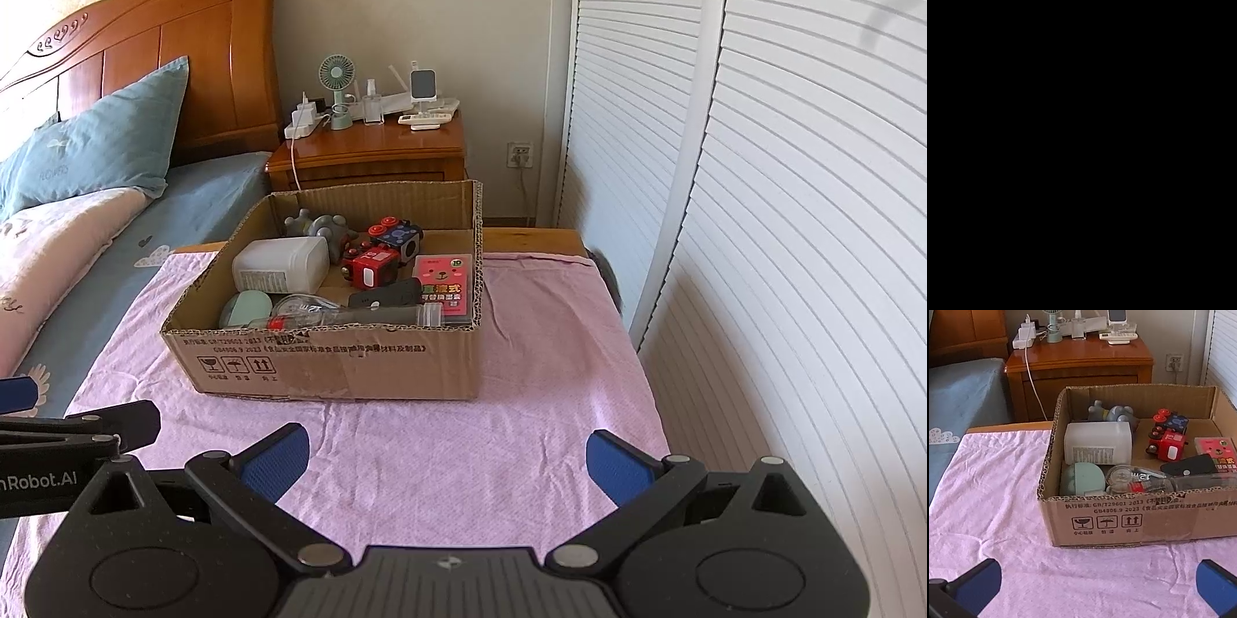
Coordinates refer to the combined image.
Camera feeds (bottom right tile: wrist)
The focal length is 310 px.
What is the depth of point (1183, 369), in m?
1.331
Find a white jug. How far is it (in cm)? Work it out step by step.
Position in the image: (1099, 447)
Endpoints: (1064, 443), (1132, 443)
Apparent span = 1132 - 1064 = 68 px
Physical span ≈ 8.2 cm
Distance = focal length · physical span / apparent span = 310 · 8.2 / 68 = 37.4 cm
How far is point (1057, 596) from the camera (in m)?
0.288
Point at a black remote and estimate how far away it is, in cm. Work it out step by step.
Position in the image: (1190, 466)
Endpoints: (1160, 468), (1215, 463)
Apparent span = √((1215 - 1160)² + (468 - 463)²) = 55 px
Physical span ≈ 7.0 cm
Distance = focal length · physical span / apparent span = 310 · 7.0 / 55 = 39.5 cm
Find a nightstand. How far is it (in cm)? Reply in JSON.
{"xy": [1078, 373], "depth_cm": 91.6}
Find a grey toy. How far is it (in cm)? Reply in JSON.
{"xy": [1113, 414], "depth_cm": 42.6}
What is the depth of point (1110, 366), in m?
0.913
